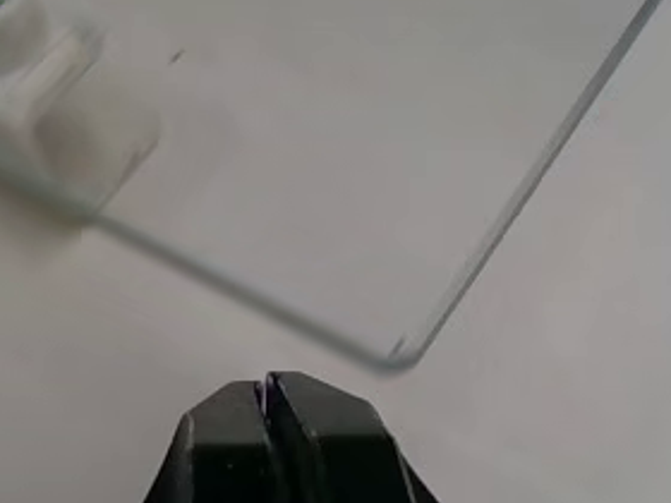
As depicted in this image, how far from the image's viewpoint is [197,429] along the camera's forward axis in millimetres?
78

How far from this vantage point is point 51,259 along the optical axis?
0.136 metres

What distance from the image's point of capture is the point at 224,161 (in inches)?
5.64

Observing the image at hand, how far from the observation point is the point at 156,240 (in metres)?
0.136

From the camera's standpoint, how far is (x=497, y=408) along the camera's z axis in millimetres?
120

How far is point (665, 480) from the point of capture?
4.62 inches

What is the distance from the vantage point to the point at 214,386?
0.386 feet

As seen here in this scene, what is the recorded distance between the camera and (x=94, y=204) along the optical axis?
0.459 feet

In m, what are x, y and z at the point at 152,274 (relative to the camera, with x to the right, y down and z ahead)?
(-0.026, 0.003, 0.133)

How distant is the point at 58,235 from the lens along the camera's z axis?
0.138m
